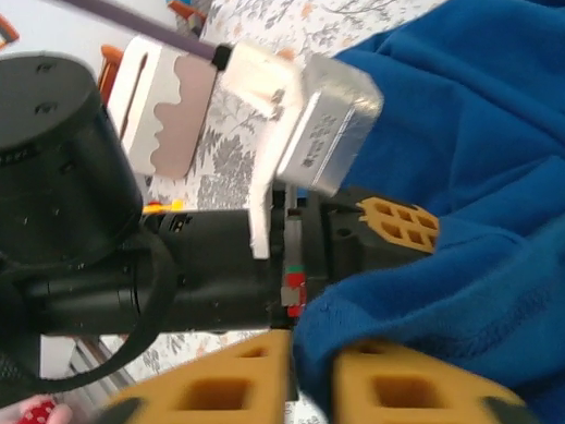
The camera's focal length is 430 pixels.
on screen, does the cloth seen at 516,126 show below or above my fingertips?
Above.
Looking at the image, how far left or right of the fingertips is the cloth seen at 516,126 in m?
0.117 meters to the right.
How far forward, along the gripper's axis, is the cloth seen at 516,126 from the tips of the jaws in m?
Approx. 0.165 meters.
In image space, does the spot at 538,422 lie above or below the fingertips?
Below.
